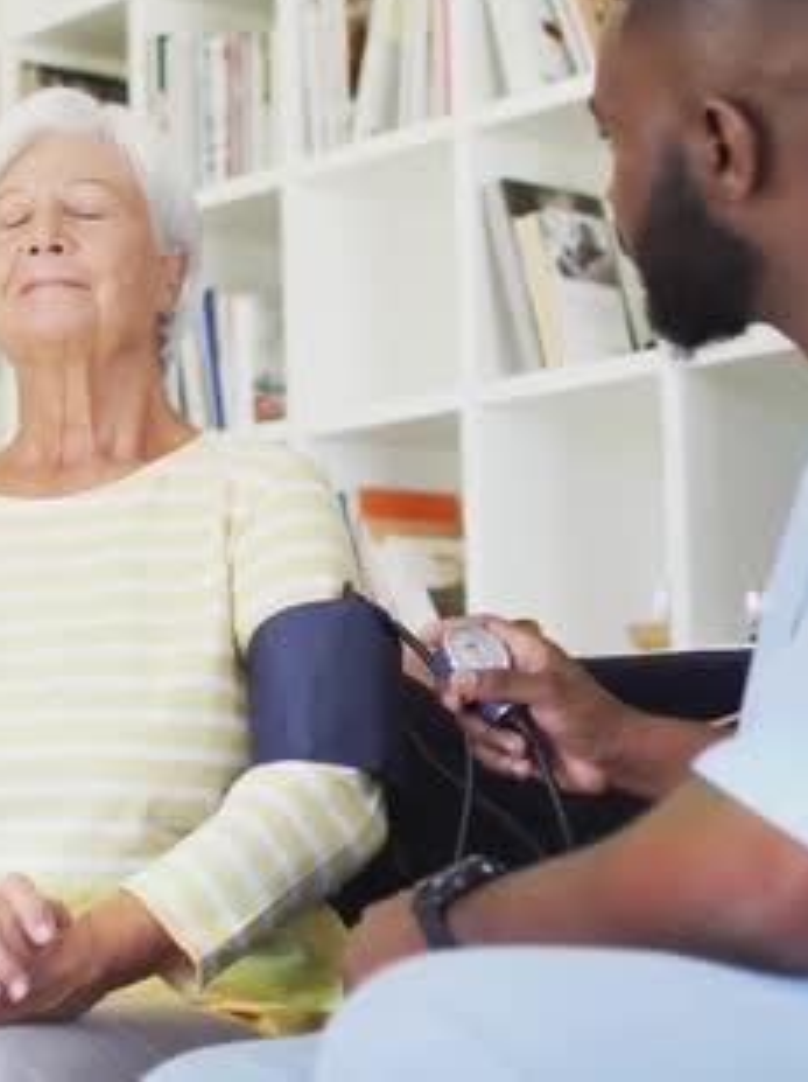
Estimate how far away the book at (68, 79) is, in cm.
419.9
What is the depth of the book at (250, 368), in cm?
370.1
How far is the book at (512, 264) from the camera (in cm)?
324.0
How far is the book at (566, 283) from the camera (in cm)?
321.1
